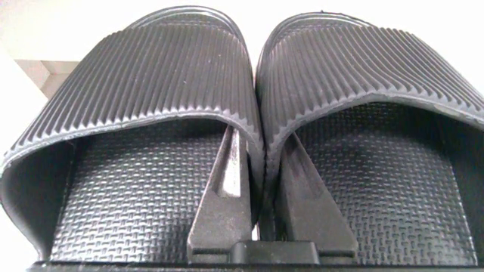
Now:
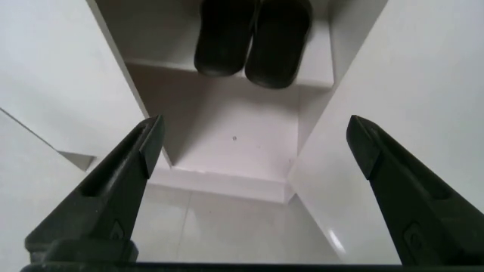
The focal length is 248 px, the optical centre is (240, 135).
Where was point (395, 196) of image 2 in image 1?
on the gripper
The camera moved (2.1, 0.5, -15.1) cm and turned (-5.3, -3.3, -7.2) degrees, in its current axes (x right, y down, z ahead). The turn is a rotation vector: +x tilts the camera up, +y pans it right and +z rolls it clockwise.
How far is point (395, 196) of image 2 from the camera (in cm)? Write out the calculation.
Match in image 1: it moves with the camera, so can't triangulate
Estimated depth ≈ 9.2 cm
